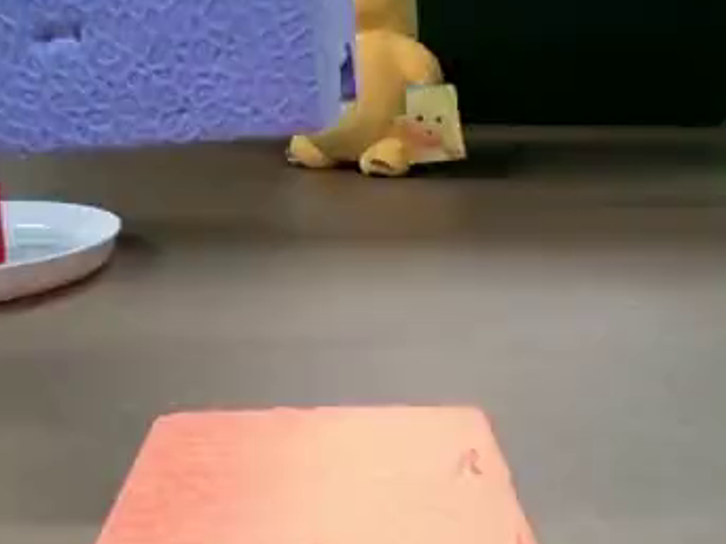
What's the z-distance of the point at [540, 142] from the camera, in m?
Approximately 1.091 meters.

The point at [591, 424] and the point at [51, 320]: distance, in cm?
Approximately 25.4 centimeters.

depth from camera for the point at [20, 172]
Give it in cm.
Approximately 82.8 centimeters.

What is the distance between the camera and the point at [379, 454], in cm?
Approximately 12.8 centimeters.

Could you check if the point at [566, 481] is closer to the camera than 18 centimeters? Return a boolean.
False

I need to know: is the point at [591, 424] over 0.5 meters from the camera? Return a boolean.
False

